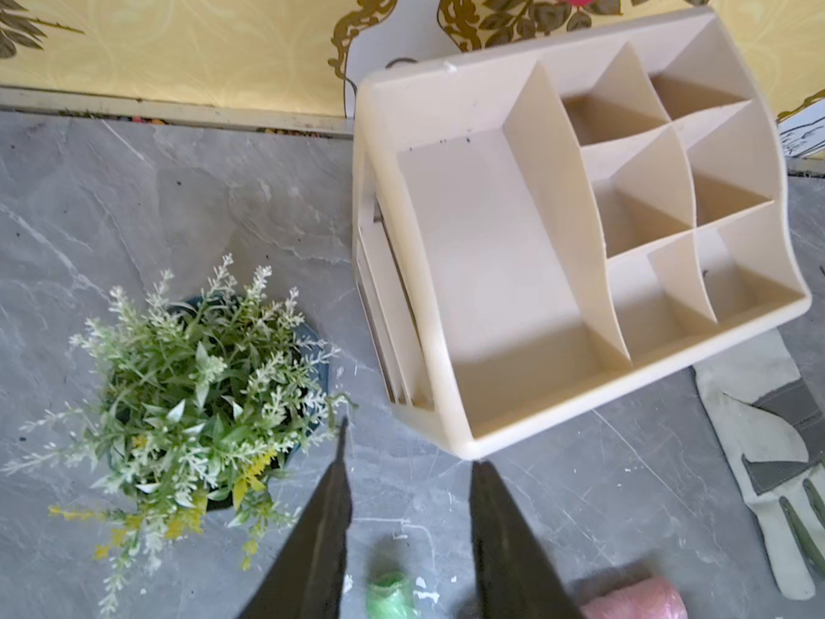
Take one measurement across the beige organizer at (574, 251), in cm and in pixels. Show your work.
Actual size ≈ 15.9 cm
Opposite edges: (534, 41), (607, 401)
Apparent size = √((607 - 534)² + (401 - 41)²) = 367 px
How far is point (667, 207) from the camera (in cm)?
20.8
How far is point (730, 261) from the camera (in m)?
0.23
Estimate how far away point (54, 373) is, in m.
0.38
